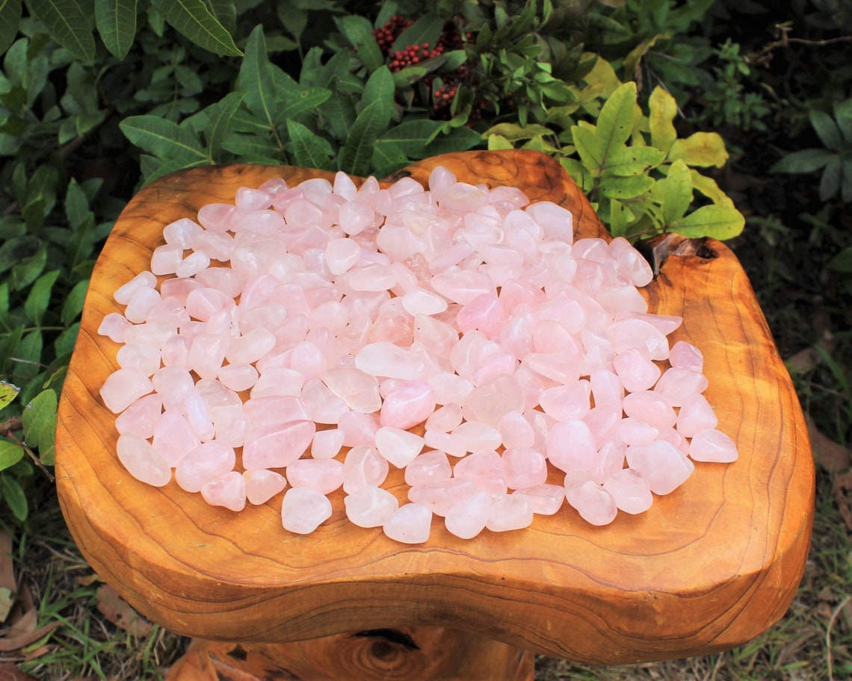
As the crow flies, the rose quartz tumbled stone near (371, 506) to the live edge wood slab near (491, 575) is 6cm.
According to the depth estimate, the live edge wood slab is 53cm from the camera.
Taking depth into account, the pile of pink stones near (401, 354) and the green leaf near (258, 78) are 25cm apart.
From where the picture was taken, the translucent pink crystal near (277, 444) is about 57cm away.
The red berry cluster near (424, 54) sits 80cm from the camera.
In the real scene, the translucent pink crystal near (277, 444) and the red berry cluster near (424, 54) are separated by 33cm, point to point.
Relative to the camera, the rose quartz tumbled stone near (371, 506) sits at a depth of 55cm.
